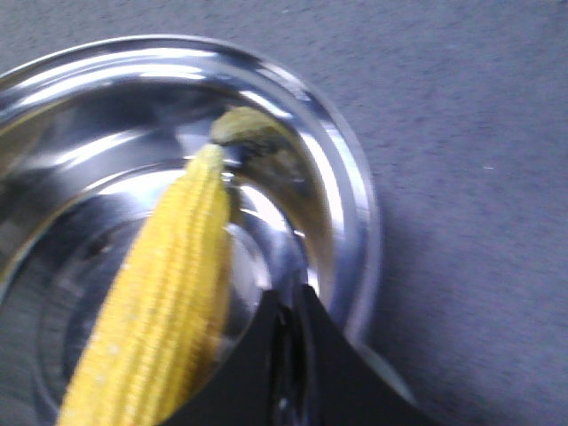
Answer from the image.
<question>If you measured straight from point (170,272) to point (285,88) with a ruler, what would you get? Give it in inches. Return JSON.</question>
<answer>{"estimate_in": 4.0}</answer>
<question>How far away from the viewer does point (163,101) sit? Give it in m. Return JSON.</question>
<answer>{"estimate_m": 0.242}</answer>
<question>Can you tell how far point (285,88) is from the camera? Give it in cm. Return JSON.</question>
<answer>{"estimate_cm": 20.2}</answer>
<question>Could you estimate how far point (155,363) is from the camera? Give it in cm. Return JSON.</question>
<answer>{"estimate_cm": 19.0}</answer>
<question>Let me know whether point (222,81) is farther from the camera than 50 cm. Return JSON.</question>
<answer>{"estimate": false}</answer>
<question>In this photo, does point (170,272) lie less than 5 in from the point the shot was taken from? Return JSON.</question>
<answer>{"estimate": false}</answer>
